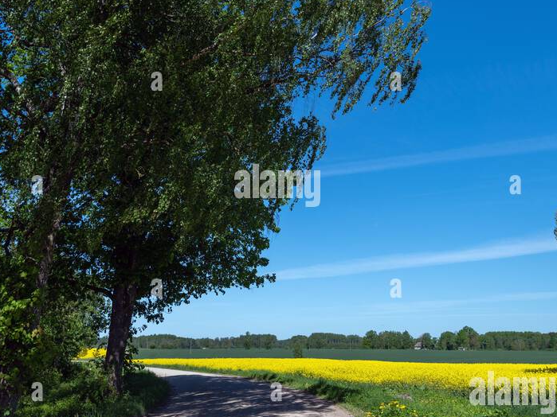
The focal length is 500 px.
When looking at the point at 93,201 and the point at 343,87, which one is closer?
the point at 93,201

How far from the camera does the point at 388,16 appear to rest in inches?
685

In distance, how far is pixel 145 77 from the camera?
13.2 meters

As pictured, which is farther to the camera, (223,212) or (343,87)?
(343,87)

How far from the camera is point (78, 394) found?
17259mm

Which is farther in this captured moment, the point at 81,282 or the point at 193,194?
the point at 81,282

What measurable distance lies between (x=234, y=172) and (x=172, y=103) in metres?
2.55

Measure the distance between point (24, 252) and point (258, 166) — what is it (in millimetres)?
6834

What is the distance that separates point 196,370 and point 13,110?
134ft

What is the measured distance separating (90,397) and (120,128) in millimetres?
9265

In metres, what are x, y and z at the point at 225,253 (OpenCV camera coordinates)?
(-2.36, 2.02, 22.02)

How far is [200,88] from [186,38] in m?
1.57

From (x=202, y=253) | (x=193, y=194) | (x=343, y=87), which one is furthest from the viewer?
(x=202, y=253)

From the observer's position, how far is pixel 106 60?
1192cm

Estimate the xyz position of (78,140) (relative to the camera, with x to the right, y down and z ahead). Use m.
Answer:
(-5.07, -1.71, 12.59)

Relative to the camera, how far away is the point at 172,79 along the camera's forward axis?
531 inches

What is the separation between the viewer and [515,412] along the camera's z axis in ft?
44.9

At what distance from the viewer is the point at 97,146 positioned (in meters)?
12.9

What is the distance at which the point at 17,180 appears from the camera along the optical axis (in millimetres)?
11841

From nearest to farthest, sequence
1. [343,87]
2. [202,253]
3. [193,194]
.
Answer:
[193,194] → [343,87] → [202,253]

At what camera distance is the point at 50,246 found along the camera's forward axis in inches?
482

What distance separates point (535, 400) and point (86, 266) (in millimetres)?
18414

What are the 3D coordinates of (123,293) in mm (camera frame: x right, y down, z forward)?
(-6091, 3349, 19390)
